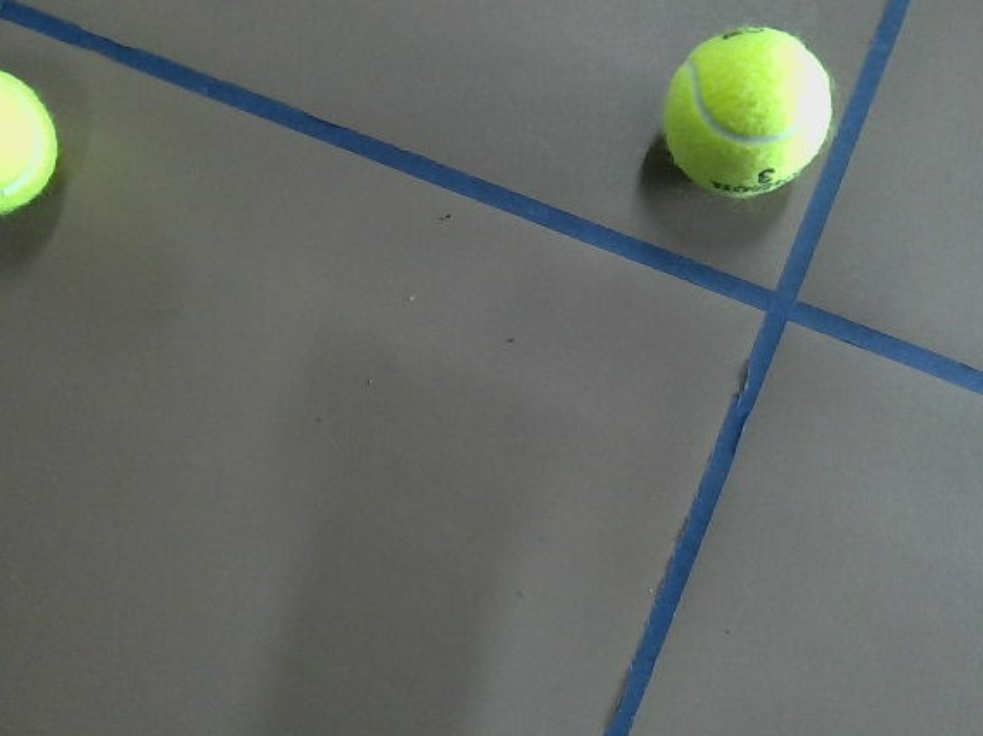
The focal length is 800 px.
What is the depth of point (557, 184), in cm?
37.1
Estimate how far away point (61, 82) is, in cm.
37.9
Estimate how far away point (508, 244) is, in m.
0.37
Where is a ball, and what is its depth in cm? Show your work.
Position in the image: (750, 102)
Opposite edges: (689, 54), (802, 167)
Apparent size = sqrt((802 - 689)**2 + (167 - 54)**2) = 160 px
True size ~ 6.4 cm
Distance = focal length * true size / apparent size = 800 * 6.4 / 160 = 32.0 cm
